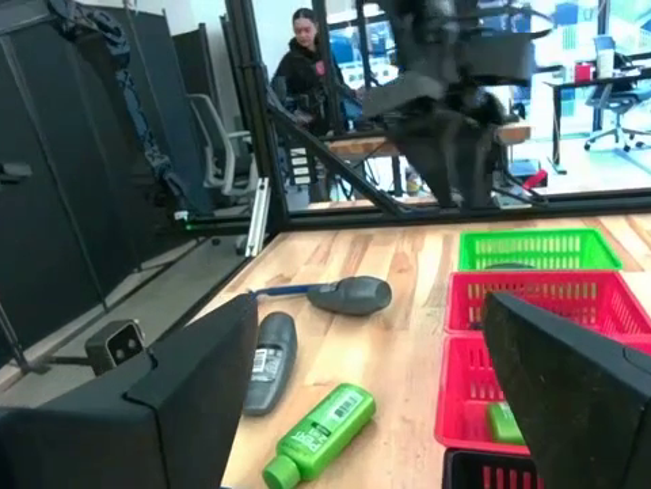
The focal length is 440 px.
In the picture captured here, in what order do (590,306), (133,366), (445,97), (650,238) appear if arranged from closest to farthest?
(133,366)
(445,97)
(590,306)
(650,238)

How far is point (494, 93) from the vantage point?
14.70 inches

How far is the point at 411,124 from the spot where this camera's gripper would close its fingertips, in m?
0.267

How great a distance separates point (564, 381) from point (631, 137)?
15.984 ft

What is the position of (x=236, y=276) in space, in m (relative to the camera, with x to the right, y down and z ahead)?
(-0.133, 0.048, 0.674)

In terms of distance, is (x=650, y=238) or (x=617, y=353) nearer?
(x=617, y=353)

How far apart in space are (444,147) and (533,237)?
0.239 meters

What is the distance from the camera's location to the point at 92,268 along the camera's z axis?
108.91 inches

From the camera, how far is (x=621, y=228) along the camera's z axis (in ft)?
2.045

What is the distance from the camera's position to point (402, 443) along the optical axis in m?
0.326

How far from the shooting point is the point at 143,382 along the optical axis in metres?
0.065

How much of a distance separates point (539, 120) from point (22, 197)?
4287 millimetres

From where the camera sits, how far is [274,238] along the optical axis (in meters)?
0.827

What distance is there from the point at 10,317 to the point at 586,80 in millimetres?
4546

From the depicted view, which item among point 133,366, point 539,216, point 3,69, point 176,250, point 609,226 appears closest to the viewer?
point 133,366

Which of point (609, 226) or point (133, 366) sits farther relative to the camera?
point (609, 226)

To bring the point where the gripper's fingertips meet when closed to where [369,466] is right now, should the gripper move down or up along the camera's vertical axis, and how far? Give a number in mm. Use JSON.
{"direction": "down", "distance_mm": 139}

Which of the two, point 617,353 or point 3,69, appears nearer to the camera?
point 617,353

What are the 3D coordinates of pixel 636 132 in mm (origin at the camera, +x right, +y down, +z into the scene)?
(2852, -1024, 3925)

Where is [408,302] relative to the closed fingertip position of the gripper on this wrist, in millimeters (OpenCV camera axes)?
(85, 50, 412)

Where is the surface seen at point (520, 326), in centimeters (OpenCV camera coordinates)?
(4.3, 1.8, 9.6)

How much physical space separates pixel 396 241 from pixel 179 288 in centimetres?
236.0

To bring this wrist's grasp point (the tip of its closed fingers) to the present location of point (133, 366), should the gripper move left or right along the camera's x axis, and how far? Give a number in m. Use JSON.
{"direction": "left", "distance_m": 0.044}

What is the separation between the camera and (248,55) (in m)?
0.745

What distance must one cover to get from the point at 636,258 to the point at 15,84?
2.820m

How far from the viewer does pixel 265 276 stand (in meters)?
0.662

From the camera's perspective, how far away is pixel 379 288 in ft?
1.609
